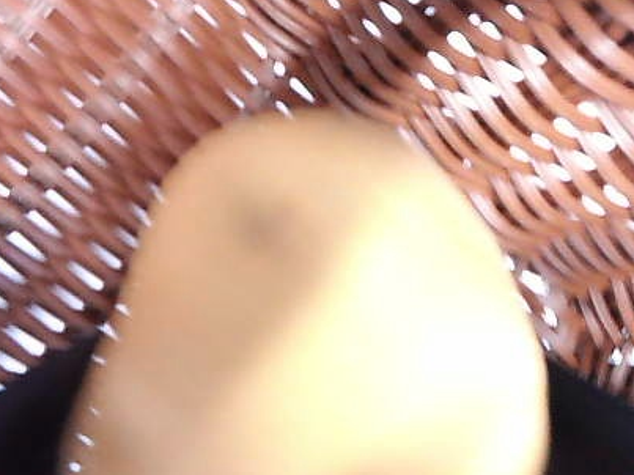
Question: With the potato at <305, 357> as zero, what's the depth of the point at <13, 151>?
Answer: Approx. 70mm.

Question: With the point at <563, 18> as zero, what's the depth of the point at <131, 178>?
Answer: Approx. 24mm.

Question: With the point at <597, 438> as zero, what's the depth of the point at <422, 10>?
Answer: Approx. 50mm.

Question: With the point at <167, 401> as zero, what's the depth of the point at <202, 44>?
Answer: Approx. 68mm.

Question: Length of the straight line joining the potato at <305, 357> and the point at <131, 178>?
Answer: Approx. 91mm.

